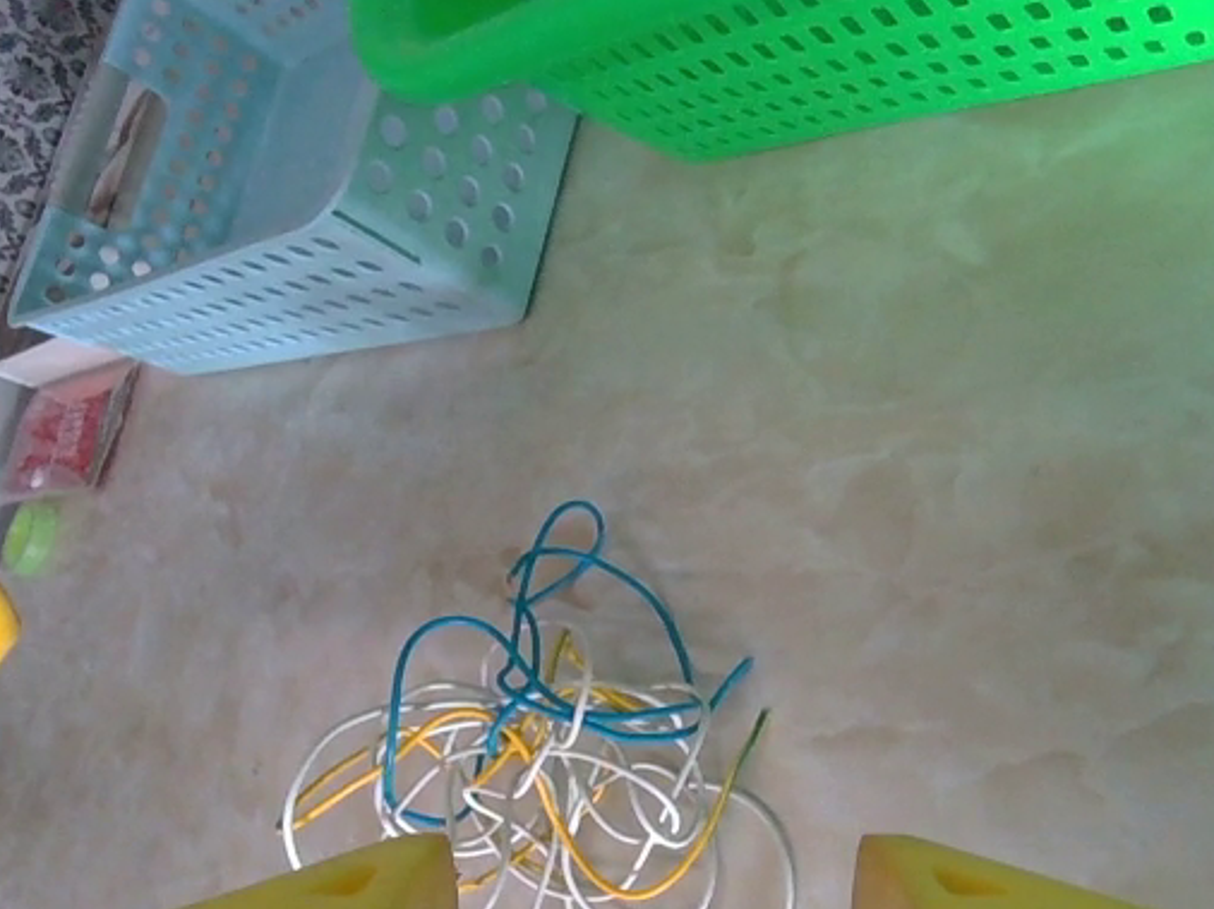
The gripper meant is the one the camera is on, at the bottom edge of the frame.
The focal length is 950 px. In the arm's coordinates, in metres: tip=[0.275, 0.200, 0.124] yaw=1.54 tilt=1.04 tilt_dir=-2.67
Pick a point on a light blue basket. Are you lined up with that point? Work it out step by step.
Light blue basket: pixel (310, 214)
Going straight down, the gripper lands at: (1040, 900)
Error right in the picture ≈ -0.138 m
Error up in the picture ≈ 0.178 m
Picture right, in the arm's axes = (cos(yaw), sin(yaw)) = (cos(1.54), sin(1.54)) = (0.031, 1.000)
Picture up, in the arm's axes = (-sin(yaw), cos(yaw)) = (-1.000, 0.031)
Move = error right · picture right + error up · picture up = -0.138 · (0.031, 1.000) + 0.178 · (-1.000, 0.031) = (-0.182, -0.132) m
Goal = tip + move = (0.275, 0.200) + (-0.182, -0.132) = (0.093, 0.068) m
Length of the move = √((-0.182)² + (-0.132)²) = 0.225 m
Lined up (within 0.02 m)? 0.225 ≥ 0.02, so no
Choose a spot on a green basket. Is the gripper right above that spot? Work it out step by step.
Green basket: pixel (711, 49)
Going straight down, the gripper lands at: (1040, 900)
Error right in the picture ≈ -0.018 m
Error up in the picture ≈ 0.173 m
Picture right, in the arm's axes = (cos(yaw), sin(yaw)) = (cos(1.54), sin(1.54)) = (0.031, 1.000)
Picture up, in the arm's axes = (-sin(yaw), cos(yaw)) = (-1.000, 0.031)
Move = error right · picture right + error up · picture up = -0.018 · (0.031, 1.000) + 0.173 · (-1.000, 0.031) = (-0.174, -0.013) m
Goal = tip + move = (0.275, 0.200) + (-0.174, -0.013) = (0.101, 0.187) m
Length of the move = √((-0.174)² + (-0.013)²) = 0.174 m
Lined up (within 0.02 m)? 0.174 ≥ 0.02, so no
